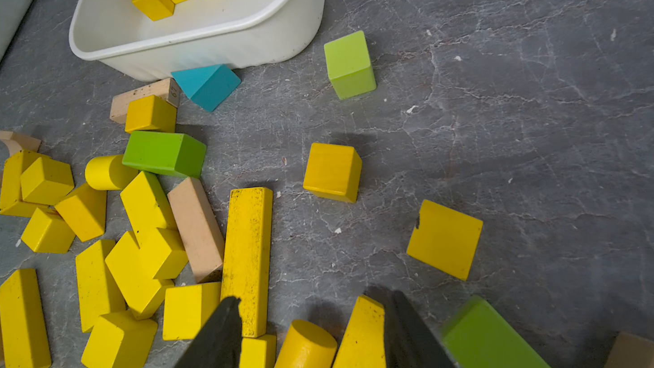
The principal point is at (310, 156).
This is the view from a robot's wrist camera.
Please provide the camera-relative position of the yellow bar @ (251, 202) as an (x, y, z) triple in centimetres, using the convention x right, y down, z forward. (-4.2, 3.7, 22.2)
